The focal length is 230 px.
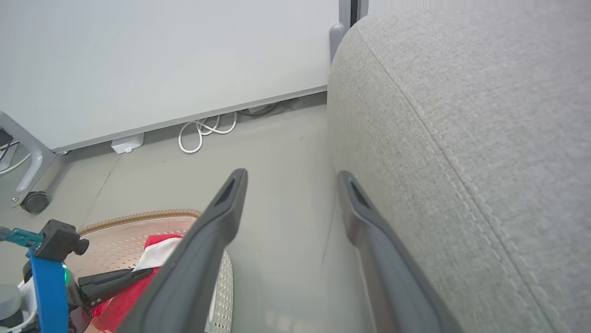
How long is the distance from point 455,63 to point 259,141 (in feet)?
1.819

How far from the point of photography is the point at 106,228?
1.219ft

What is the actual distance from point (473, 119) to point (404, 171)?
0.054 m

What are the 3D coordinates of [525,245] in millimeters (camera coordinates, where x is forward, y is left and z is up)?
(96, -106, -37)

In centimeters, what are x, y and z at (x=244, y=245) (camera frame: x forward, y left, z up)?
(47.6, 10.3, -17.0)

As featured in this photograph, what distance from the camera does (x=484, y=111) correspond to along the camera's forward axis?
138 millimetres

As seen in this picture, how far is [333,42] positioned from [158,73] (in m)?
0.459

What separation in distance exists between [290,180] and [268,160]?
98 mm

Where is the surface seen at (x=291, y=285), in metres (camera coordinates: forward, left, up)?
(0.411, 0.002, -0.220)

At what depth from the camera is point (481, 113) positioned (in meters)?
0.138

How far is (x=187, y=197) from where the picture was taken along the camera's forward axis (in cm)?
58.1

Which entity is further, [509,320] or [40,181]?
[40,181]

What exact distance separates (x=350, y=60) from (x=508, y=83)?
0.563 feet

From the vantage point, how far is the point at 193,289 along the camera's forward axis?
0.191 ft

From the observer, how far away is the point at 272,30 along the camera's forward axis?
54.1cm

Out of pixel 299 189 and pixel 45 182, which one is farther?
pixel 45 182

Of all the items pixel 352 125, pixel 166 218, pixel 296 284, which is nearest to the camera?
pixel 352 125

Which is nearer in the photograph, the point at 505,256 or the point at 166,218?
the point at 505,256

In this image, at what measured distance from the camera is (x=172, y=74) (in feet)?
1.908

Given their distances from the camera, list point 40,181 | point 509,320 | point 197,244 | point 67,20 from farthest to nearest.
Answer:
point 40,181
point 67,20
point 509,320
point 197,244

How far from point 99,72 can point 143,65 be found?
0.367 feet

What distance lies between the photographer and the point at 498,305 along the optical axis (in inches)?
3.78

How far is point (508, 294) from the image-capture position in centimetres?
9.4
